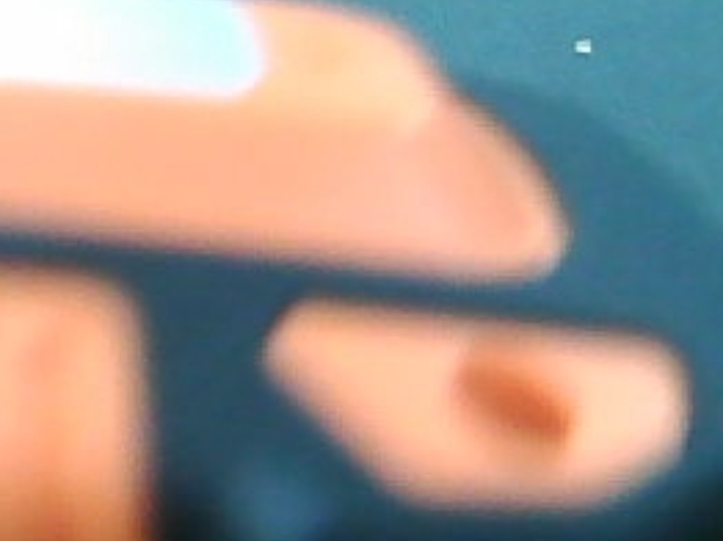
Could you estimate how far the spot at (252, 282) is from the camera (centimetres)? about 6.7 cm
Could you estimate how far the spot at (578, 150) is from the camera (centimetres)? about 8.4 cm
Could you estimate how far the spot at (484, 17) is from the camera (centimetres)? about 57.2 cm
Could you estimate how far the spot at (412, 164) is from the camera (centimetres)? about 7.7 cm
Could you estimate how far the spot at (390, 360) is from the camera (centimetres)? about 6.5 cm
Could you estimate how far the spot at (398, 147) is from the camera (centimetres)? about 7.8 cm
